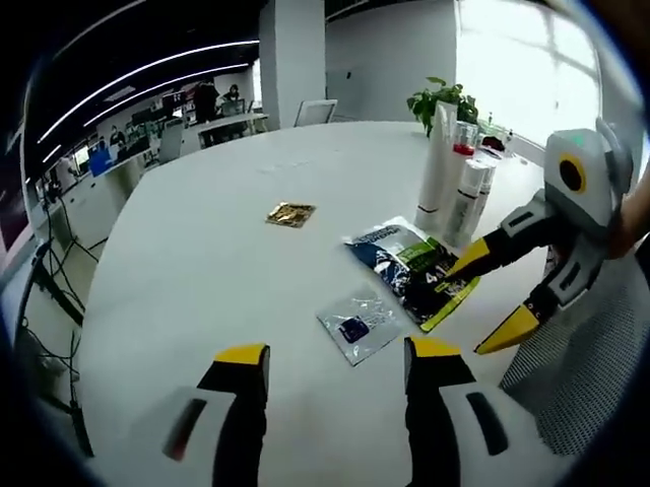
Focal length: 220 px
### If I'm looking through this camera, how far away is the gold sachet located at column 290, row 214? Say it as you would aloud.
thirty-four centimetres

### How far into the scene is the blue-and-green sachet pack located at column 411, row 266, counting from the camera? Say it as you would aloud.
twenty-five centimetres

### Depth to the round white table located at column 223, row 233, please. Say it as you would aloud.
thirty-one centimetres

### Order the surface at column 368, row 377 and the surface at column 425, row 139 by distance to the camera: which is closest?
the surface at column 368, row 377

